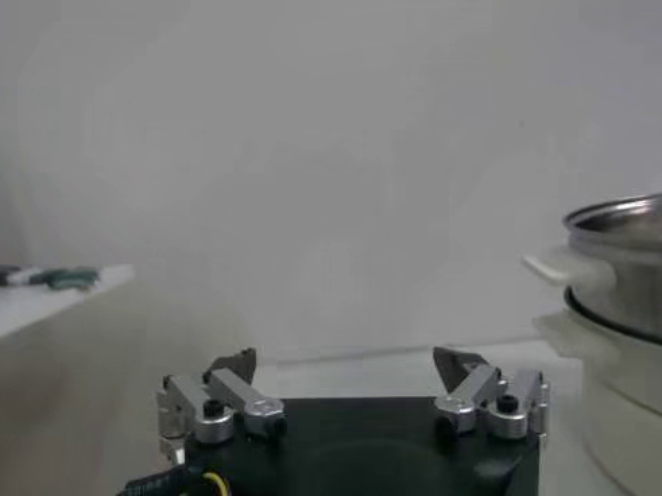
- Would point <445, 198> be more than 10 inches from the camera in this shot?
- Yes
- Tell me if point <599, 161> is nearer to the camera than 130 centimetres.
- Yes
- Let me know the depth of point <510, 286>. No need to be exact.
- Roughly 68 centimetres
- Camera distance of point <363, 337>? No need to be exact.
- Roughly 71 centimetres
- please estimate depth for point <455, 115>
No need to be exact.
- Roughly 64 centimetres
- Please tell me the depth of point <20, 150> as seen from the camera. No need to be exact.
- Roughly 69 centimetres
